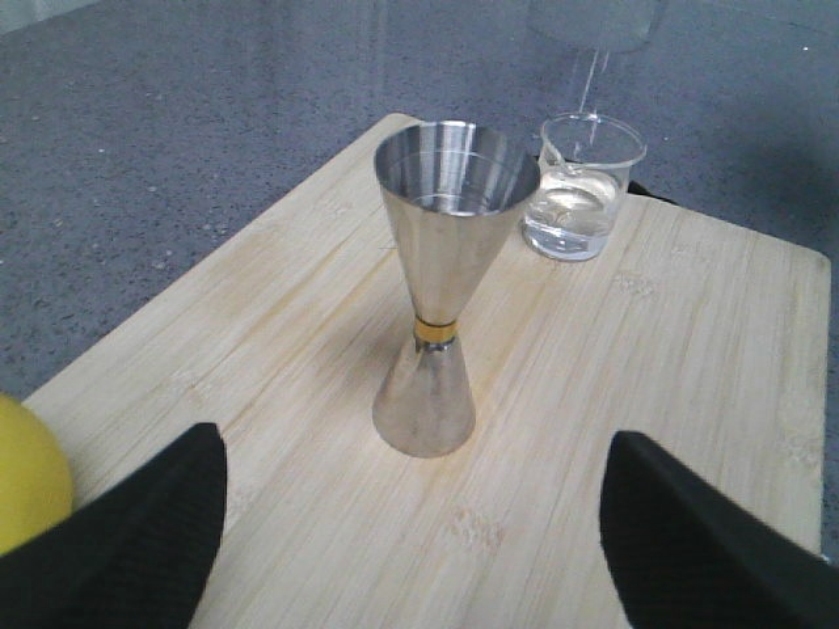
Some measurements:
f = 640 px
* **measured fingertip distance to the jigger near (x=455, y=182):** 10.6 cm
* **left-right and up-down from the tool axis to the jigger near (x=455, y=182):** 1.3 cm to the right and 3.2 cm up
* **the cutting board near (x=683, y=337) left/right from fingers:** 12.4 cm to the right
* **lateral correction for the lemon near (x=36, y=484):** left
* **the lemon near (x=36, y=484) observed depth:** 17.0 cm
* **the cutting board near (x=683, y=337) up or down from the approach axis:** down
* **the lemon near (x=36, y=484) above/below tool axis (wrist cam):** 3.6 cm down
